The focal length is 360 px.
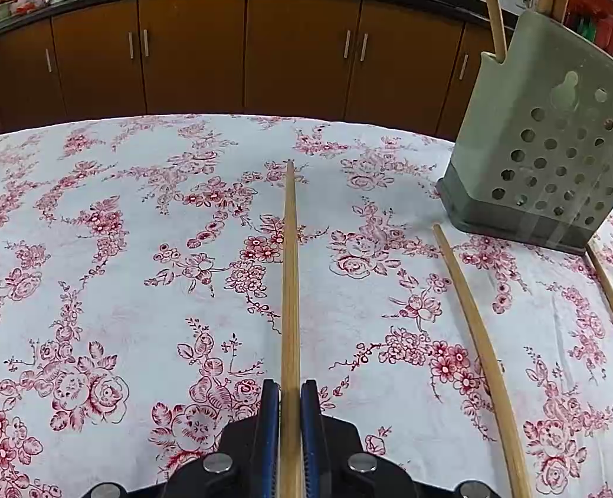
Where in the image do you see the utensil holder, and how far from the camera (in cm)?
(555, 153), 17.3 cm

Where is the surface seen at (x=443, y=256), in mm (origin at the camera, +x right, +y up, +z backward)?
(77, -2, -193)

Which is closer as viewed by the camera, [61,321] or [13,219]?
[61,321]

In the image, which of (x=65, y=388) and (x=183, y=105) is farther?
(x=183, y=105)

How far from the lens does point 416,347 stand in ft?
0.480

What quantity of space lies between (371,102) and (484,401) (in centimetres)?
130.8

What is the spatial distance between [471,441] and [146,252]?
0.170 m

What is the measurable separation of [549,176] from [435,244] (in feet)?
0.289

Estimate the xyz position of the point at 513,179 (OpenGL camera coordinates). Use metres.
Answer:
(0.122, 0.045, -0.189)

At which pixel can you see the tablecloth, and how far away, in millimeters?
[53, 284], 147 millimeters

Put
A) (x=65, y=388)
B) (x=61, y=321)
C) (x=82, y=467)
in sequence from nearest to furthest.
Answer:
(x=82, y=467), (x=65, y=388), (x=61, y=321)

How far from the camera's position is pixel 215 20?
3.402 feet

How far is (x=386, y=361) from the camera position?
5.51 inches

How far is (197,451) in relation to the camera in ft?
0.342

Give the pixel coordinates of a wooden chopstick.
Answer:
(288, 295)

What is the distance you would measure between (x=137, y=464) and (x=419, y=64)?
54.54 inches

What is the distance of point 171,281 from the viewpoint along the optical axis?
15.7cm

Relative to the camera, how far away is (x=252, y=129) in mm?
270

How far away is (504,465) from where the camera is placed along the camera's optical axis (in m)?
0.108

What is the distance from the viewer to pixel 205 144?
0.248m
